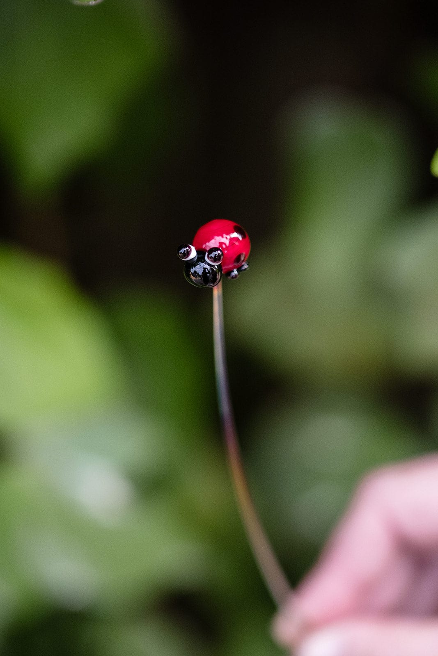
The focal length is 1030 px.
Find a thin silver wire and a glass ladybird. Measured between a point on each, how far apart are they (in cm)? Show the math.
Thin silver wire: at (236, 465), depth ≈ 22.4 cm
Glass ladybird: at (215, 253), depth ≈ 17.7 cm
Gap in the image plane ≈ 4.3 cm
Depth gap = 22.4 − 17.7 = 4.7 cm
Distance = √(gap in the image plane² + depth gap²) = √(4.3² + 4.7²) = 6.4 cm
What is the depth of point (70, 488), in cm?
28.1
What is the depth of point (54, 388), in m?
0.228
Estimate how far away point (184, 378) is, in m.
0.319
